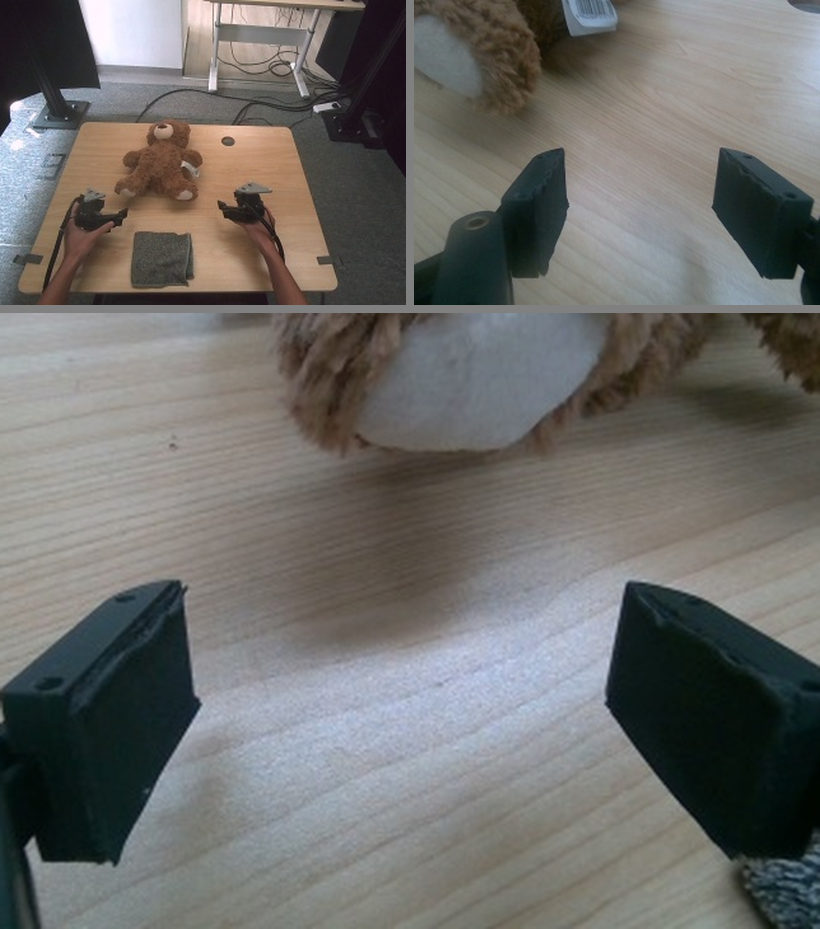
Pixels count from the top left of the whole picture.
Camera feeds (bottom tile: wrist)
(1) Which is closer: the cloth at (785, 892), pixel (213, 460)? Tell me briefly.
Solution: the cloth at (785, 892)
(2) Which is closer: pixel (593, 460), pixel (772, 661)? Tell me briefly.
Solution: pixel (772, 661)
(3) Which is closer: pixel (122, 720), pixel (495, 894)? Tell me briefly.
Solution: pixel (122, 720)
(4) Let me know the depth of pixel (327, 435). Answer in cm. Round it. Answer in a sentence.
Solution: Pixel (327, 435) sits about 12cm away.
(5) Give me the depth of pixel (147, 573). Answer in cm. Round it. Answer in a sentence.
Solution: The camera is 14cm from pixel (147, 573).
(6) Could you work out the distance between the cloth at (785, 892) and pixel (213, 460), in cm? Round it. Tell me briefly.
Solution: About 18cm apart.
